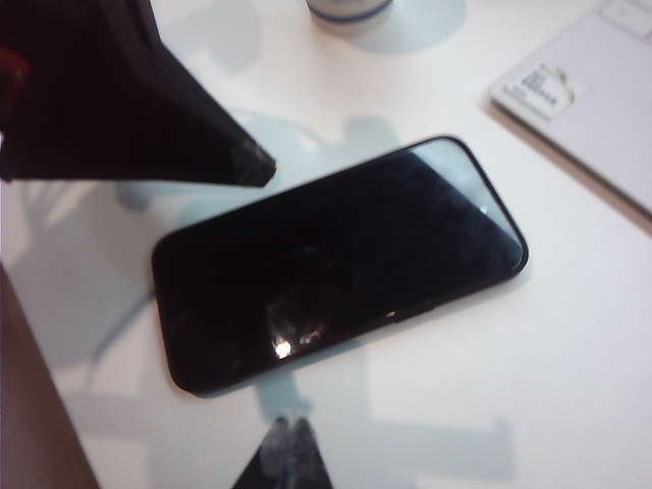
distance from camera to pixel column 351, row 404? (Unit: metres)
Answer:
The depth is 0.19 m.
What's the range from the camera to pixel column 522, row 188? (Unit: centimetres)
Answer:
Depth: 23 cm.
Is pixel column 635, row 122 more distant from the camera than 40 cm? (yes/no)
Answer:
No
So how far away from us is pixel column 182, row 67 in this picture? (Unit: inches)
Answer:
It's 6 in away.
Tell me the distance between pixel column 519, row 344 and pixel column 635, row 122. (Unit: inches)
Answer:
Around 5 in, point to point.
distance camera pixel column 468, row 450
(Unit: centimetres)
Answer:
Around 18 cm.
